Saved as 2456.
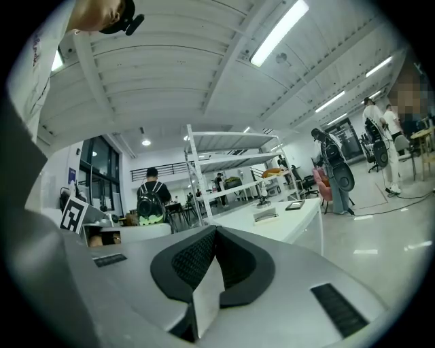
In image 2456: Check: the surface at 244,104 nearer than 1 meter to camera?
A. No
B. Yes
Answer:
A
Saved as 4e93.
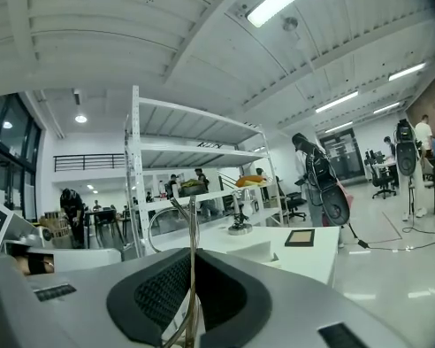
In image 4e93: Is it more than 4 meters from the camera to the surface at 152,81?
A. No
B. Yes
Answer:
A
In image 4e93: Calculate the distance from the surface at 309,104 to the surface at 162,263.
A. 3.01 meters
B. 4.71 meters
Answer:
B
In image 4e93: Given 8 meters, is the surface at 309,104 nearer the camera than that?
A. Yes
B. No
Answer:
A
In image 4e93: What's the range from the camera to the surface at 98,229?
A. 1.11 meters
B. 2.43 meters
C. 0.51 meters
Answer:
B
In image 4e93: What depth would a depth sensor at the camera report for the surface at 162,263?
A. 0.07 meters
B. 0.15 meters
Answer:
A
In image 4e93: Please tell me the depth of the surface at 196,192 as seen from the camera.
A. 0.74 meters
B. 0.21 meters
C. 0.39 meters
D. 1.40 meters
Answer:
D
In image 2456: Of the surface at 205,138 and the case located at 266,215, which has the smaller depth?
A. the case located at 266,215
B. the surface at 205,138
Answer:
A
